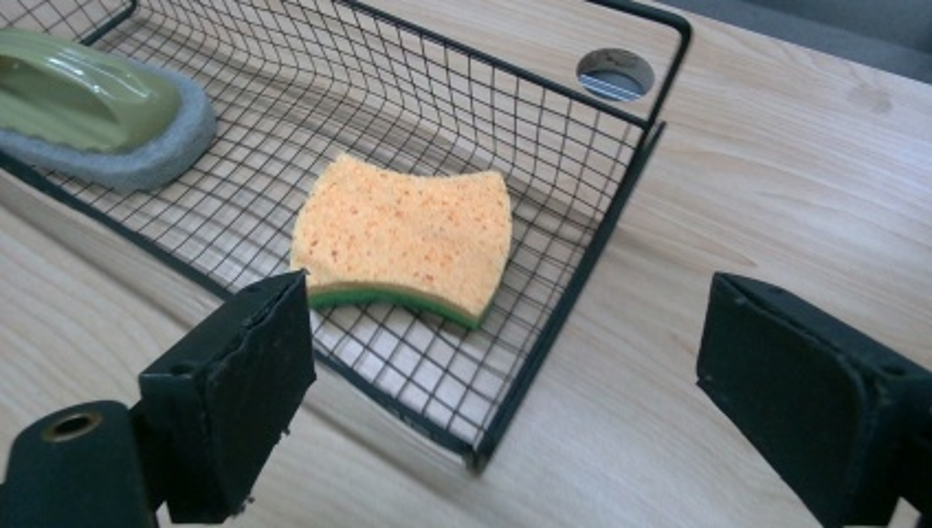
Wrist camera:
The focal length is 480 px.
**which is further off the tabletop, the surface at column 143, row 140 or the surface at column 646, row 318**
the surface at column 143, row 140

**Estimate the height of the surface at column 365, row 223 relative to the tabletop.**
1.2 inches

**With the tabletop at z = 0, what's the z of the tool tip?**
4.5 inches

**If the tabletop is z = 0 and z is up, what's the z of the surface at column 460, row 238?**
1.2 inches

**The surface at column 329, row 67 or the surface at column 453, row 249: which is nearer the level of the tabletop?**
the surface at column 329, row 67

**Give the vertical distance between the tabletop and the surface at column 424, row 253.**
1.2 inches

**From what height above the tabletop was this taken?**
8.5 inches

